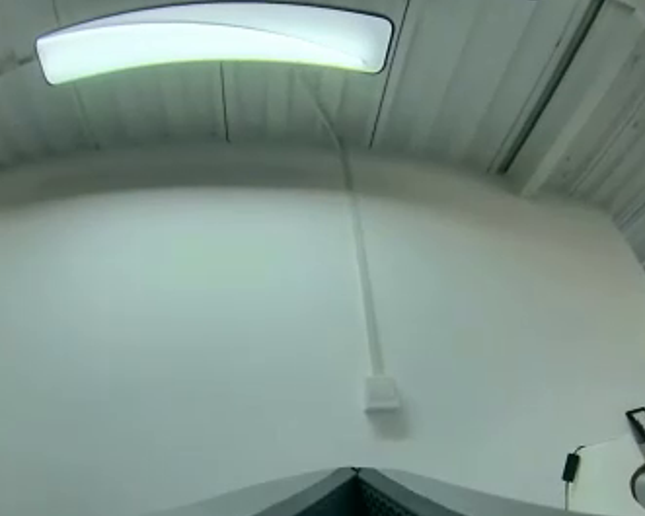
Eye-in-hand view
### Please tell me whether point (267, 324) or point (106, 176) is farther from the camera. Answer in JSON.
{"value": "point (106, 176)"}

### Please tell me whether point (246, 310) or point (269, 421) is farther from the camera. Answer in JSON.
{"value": "point (246, 310)"}

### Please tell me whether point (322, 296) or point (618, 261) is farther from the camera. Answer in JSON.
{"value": "point (618, 261)"}

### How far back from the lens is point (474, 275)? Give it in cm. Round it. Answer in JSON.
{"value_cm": 101}

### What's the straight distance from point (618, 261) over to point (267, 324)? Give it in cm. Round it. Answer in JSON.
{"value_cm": 195}

